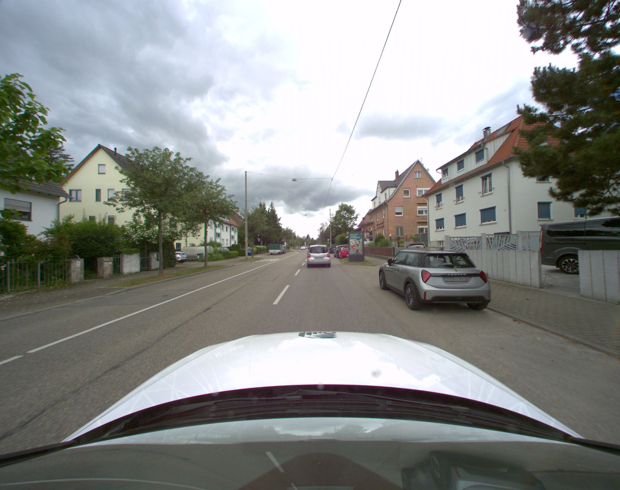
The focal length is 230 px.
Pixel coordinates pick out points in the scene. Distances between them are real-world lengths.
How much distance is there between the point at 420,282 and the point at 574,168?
189 inches

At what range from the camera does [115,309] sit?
5839 mm

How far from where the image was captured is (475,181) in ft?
70.2

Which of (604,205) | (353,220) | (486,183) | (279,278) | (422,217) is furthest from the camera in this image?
(353,220)

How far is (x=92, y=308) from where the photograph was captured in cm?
615

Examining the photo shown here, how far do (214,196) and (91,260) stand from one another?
25.3 ft

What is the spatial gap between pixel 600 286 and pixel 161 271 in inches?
746

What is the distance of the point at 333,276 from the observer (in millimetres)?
11220

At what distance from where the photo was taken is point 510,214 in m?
17.8

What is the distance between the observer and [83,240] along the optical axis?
11968mm

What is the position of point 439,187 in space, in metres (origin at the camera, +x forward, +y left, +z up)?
(26.49, -14.23, 6.30)

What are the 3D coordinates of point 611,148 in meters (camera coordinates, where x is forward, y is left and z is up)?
(4.58, -5.87, 1.86)

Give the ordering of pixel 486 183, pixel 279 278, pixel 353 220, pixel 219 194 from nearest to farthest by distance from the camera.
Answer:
pixel 279 278
pixel 219 194
pixel 486 183
pixel 353 220

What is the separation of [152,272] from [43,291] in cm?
586

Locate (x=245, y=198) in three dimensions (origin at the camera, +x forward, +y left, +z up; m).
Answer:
(27.39, 8.13, 5.22)

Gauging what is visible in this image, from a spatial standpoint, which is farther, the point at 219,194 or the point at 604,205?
the point at 219,194

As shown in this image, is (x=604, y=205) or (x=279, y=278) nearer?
(x=604, y=205)

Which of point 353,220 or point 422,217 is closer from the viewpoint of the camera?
point 422,217

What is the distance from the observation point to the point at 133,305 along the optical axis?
6.23m

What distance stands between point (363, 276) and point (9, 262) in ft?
44.0

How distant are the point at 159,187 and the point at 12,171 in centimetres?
449

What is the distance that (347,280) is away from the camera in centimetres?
995

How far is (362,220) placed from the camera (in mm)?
72164
